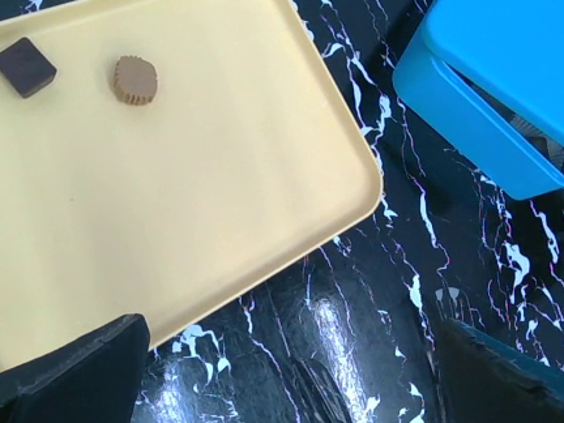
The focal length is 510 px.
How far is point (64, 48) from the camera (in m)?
0.332
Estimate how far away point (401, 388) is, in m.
0.411
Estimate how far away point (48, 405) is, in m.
0.092
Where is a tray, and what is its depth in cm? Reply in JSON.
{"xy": [63, 210], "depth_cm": 32.0}
